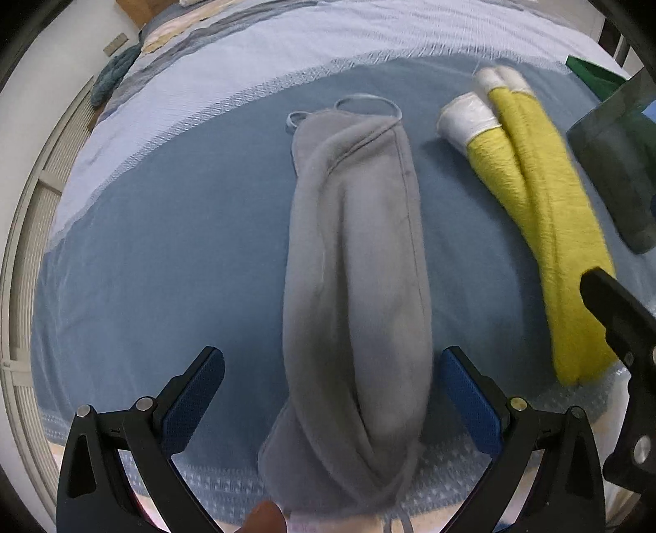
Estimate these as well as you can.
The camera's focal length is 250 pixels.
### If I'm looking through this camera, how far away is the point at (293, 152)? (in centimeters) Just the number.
13.7

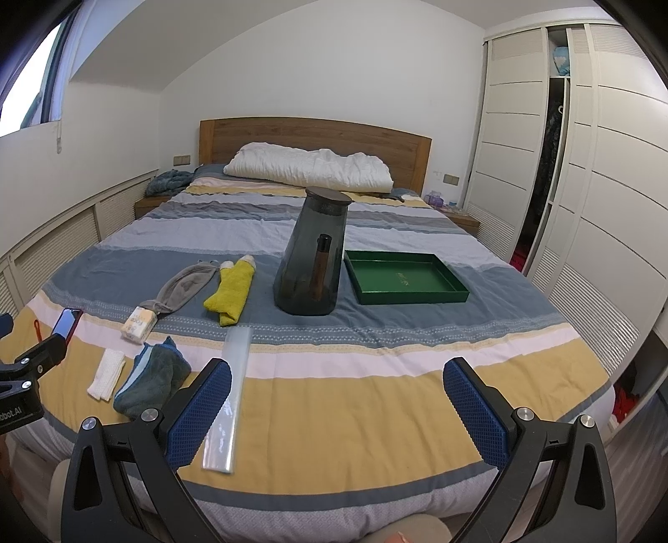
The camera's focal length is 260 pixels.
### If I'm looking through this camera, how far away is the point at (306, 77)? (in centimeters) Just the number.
141.5

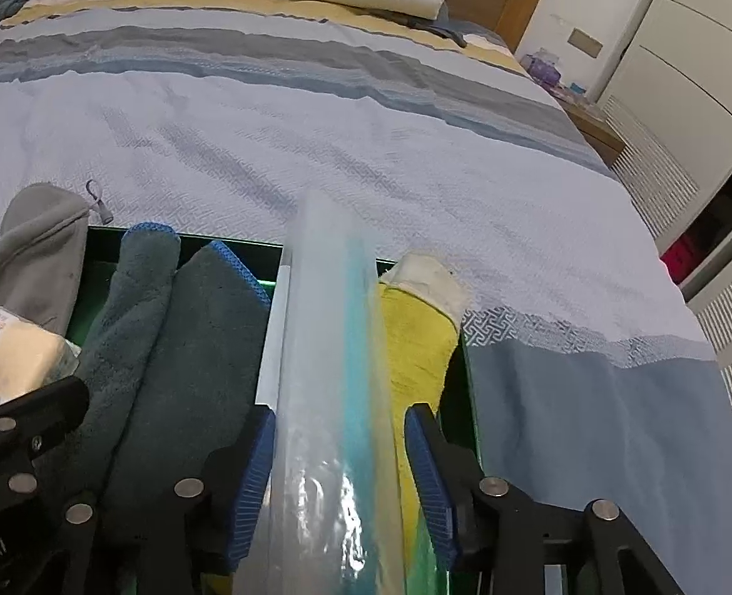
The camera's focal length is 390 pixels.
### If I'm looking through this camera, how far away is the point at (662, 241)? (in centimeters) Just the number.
104.5

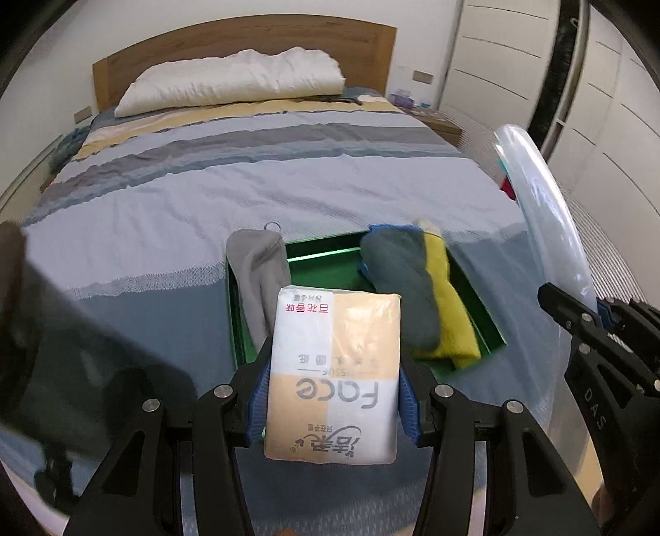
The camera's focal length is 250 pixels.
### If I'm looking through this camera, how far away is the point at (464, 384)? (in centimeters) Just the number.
24.4

